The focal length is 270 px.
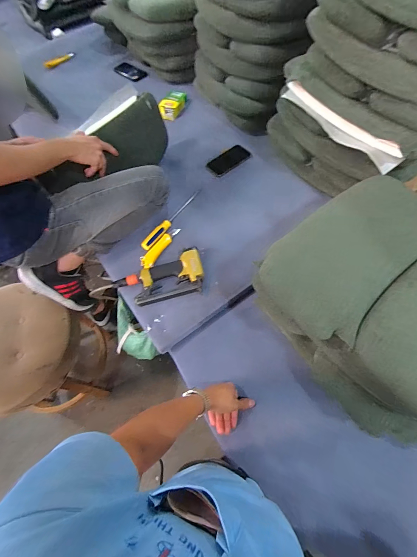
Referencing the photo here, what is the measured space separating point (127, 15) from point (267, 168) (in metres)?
0.880

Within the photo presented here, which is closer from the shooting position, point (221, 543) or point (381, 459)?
point (221, 543)

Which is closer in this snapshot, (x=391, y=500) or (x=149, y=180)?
(x=391, y=500)

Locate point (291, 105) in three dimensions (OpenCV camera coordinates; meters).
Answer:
(0.240, -0.502, 0.790)

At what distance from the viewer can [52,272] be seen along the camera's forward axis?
0.799 m

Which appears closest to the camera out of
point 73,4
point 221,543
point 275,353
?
point 221,543

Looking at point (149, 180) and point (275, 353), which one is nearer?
point (275, 353)

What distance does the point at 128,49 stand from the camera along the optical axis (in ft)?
4.490

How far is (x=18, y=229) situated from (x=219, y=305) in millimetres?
557

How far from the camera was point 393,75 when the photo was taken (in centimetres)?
57.6

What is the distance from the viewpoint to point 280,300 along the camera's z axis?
1.733 ft

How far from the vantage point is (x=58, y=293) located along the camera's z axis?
863mm

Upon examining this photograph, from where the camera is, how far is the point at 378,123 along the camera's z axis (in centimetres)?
64.9

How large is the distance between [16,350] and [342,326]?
3.397 ft

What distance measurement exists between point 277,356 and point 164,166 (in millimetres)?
720

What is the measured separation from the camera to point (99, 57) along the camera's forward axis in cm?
135.1

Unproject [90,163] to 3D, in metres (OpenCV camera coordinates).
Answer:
(-0.327, -0.319, 0.753)

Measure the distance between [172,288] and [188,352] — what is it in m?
0.179

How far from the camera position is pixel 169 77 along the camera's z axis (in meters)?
1.232

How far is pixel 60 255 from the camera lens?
0.768m

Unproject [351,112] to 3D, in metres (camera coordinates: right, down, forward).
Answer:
(0.360, -0.417, 0.686)

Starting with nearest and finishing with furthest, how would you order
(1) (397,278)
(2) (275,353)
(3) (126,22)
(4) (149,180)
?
(1) (397,278), (2) (275,353), (4) (149,180), (3) (126,22)

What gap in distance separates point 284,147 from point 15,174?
75.8 cm
